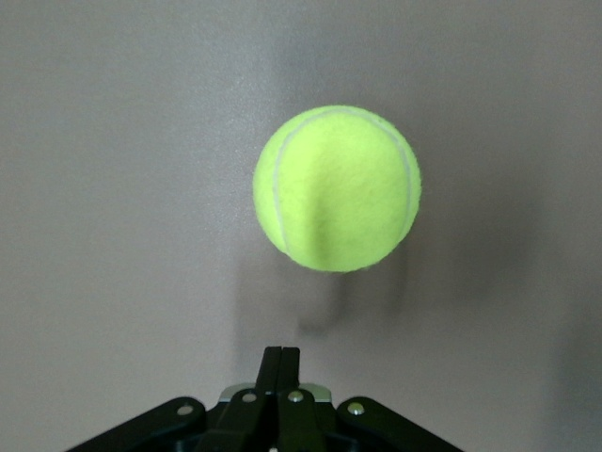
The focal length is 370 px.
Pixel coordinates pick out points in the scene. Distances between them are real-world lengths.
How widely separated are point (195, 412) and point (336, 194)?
0.254ft

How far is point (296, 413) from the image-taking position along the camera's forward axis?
0.108 m

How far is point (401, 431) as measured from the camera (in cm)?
9.9

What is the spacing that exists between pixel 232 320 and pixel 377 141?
0.365ft

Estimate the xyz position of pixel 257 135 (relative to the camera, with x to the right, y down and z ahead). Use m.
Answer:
(-0.021, -0.042, 0.161)

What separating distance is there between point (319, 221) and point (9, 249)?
0.160m

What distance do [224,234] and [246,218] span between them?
13 millimetres

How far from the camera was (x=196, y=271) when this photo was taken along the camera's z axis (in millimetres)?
171

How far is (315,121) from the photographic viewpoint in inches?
4.38

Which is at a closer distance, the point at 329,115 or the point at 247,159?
the point at 329,115

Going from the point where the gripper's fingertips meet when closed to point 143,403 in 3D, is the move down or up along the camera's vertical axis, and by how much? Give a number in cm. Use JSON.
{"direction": "down", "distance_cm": 2.9}

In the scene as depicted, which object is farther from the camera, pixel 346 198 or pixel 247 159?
pixel 247 159

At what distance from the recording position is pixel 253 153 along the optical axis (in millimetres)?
162

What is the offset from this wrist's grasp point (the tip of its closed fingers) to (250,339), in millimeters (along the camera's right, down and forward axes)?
(-16, -9, 13)

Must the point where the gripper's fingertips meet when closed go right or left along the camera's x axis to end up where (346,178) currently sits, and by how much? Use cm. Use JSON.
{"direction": "right", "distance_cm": 2.3}

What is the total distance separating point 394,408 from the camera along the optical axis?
0.190 metres

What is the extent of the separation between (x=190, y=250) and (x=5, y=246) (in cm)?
9.1

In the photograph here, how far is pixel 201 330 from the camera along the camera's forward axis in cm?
17.8

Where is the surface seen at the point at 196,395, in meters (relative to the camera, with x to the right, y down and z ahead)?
(-0.055, 0.085, 0.185)

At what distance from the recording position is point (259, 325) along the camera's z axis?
0.176 metres

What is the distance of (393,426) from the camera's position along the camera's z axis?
0.331 ft

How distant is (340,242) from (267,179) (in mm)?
30

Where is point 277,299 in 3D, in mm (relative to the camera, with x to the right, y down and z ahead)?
(-12, 33, 173)

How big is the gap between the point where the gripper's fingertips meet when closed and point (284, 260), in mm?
49

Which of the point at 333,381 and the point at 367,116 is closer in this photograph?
the point at 367,116
